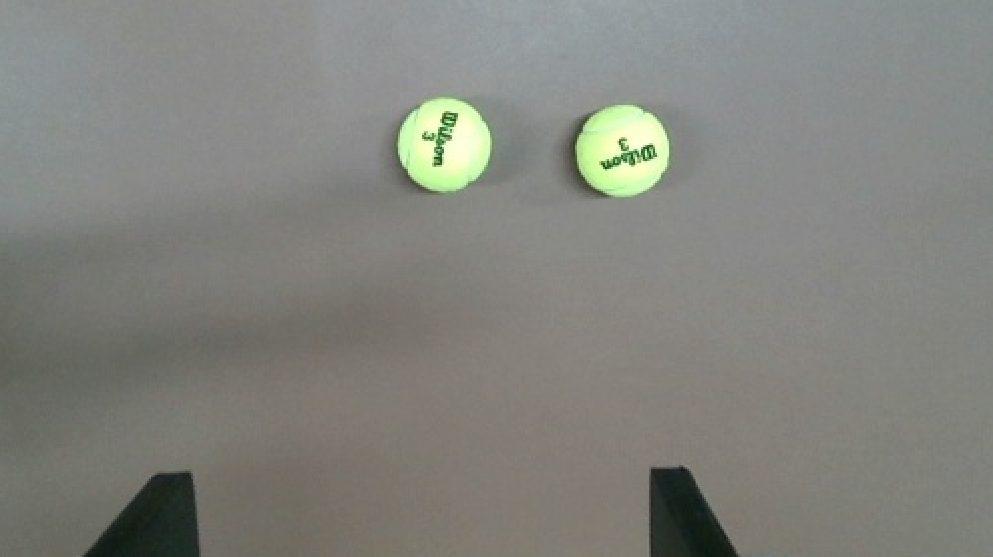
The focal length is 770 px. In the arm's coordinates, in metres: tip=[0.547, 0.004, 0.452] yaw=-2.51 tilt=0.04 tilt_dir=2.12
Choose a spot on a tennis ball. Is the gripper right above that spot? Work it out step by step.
Tennis ball: pixel (444, 140)
Spot straight below the gripper: (456, 193)
Error right in the image ≈ -0.007 m
Error up in the image ≈ 0.046 m
Image right, in the arm's axes = (cos(yaw), sin(yaw)) = (cos(-2.51), sin(-2.51)) = (-0.807, -0.590)
Image up, in the arm's axes = (-sin(yaw), cos(yaw)) = (0.590, -0.807)
Move = error right · image right + error up · image up = -0.007 · (-0.807, -0.590) + 0.046 · (0.590, -0.807) = (0.033, -0.033) m
Target = tip + move = (0.547, 0.004) + (0.033, -0.033) = (0.580, -0.029) m
Length of the move = √(0.033² + (-0.033)²) = 0.047 m
Lined up (within 0.02 m)? 0.047 ≥ 0.02, so no
